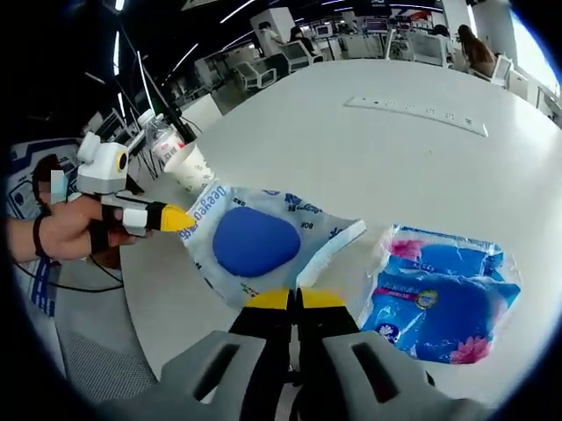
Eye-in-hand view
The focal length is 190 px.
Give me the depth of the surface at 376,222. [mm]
161 millimetres
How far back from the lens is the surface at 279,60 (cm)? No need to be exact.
233 centimetres
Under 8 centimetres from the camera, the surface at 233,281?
Nope
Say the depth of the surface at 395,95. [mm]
306 millimetres
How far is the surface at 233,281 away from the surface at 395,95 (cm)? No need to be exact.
45 centimetres
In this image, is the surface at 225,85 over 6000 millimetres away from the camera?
Nope
